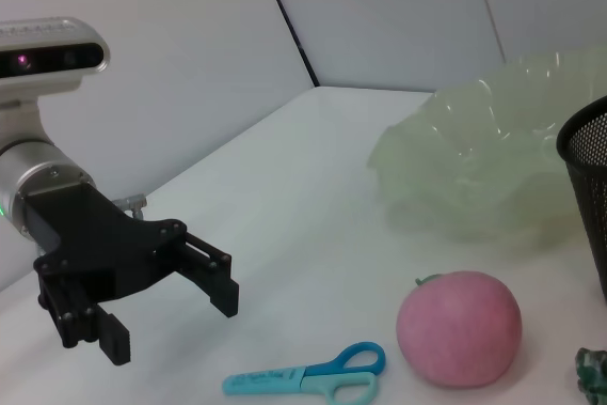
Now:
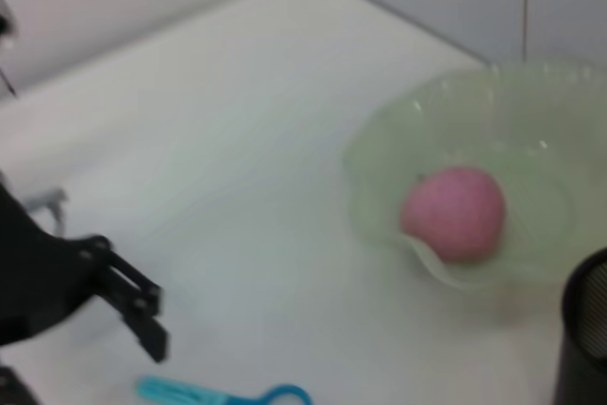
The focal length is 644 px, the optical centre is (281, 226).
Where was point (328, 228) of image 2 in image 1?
[371, 235]
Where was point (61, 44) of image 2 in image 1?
[125, 188]
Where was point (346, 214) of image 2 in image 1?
[385, 221]
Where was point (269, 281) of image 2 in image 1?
[327, 284]
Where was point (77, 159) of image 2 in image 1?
hidden
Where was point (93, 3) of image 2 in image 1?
[147, 149]
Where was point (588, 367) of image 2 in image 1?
[588, 176]
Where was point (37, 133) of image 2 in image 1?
hidden
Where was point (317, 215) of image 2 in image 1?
[360, 229]
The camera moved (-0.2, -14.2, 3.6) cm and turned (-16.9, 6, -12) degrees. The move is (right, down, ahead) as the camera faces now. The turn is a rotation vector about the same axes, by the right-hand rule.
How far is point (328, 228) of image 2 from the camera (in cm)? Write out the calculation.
Match in image 1: (371, 235)
Lens distortion: small
Without the rotation = (371, 235) rotated by (16.9, -6, 12) degrees = (321, 55)
Disparity in y = 55 - 228 = -173 px
Pixels from centre = 55 - 226 = -171 px
Depth = (focal length · move down - pixels from centre · move ahead) / disparity = (644 · (-14.2) - (-171) · 3.6) / (-173) = (-9144.8 - (-615.6)) / (-173) = -8529.2 / (-173) = 49.3 cm
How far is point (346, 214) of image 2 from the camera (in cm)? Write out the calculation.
Match in image 1: (385, 221)
Lens distortion: small
Without the rotation = (385, 221) rotated by (16.9, -6, 12) degrees = (339, 43)
Disparity in y = 43 - 214 = -171 px
Pixels from centre = 43 - 226 = -183 px
Depth = (focal length · move down - pixels from centre · move ahead) / disparity = (644 · (-14.2) - (-183) · 3.6) / (-171) = (-9144.8 - (-658.8)) / (-171) = -8486 / (-171) = 49.6 cm
